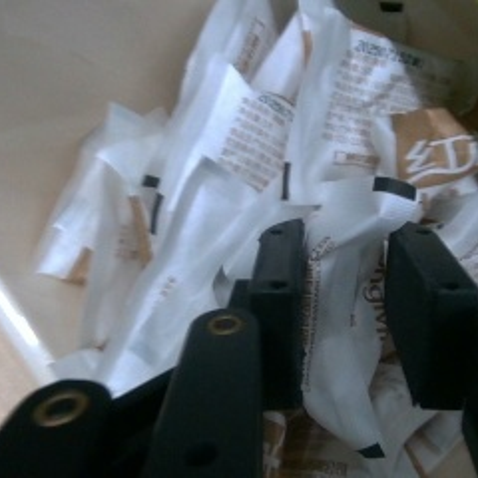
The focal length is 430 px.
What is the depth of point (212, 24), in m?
0.11
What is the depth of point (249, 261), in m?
0.09
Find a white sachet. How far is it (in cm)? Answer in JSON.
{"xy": [371, 204], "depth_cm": 8.6}
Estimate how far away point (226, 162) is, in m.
0.11
